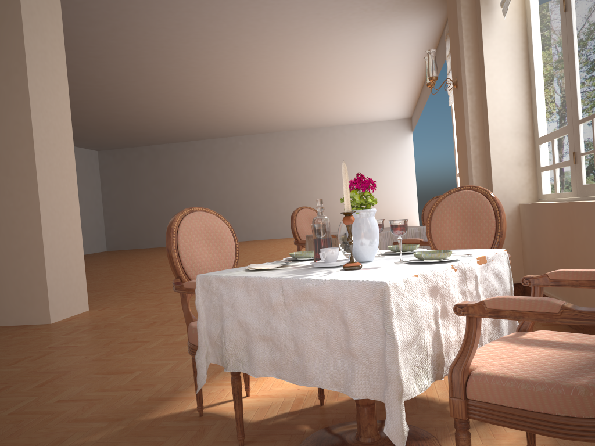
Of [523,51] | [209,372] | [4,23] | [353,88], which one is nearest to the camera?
[209,372]

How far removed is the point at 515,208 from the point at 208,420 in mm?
3175

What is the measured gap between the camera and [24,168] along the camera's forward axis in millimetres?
4912

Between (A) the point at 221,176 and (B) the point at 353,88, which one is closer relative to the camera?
(B) the point at 353,88

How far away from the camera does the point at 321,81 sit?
12352 millimetres

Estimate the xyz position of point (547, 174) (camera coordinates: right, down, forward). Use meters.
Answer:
(1.94, -0.43, 4.01)

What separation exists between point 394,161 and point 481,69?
14502mm

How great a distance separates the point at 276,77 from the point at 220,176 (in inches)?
335

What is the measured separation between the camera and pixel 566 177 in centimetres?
360

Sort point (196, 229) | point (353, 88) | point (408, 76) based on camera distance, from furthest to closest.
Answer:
point (353, 88) → point (408, 76) → point (196, 229)

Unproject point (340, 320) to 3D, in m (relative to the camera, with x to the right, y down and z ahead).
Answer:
(0.11, 0.24, 1.36)

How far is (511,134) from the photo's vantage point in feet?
14.0

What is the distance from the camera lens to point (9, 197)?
4.95m

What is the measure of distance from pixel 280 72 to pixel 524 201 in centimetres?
811

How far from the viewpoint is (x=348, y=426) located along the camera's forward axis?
6.50ft

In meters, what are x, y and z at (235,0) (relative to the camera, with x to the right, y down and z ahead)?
(-0.90, -3.30, 7.43)

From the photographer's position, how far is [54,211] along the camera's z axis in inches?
202

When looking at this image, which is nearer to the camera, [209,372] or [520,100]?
[209,372]

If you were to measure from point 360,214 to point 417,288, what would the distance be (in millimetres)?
416

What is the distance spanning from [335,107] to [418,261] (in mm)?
14547

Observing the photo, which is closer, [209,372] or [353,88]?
[209,372]

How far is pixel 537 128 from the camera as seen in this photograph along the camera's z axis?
414cm

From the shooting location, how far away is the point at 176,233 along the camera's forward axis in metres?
2.29
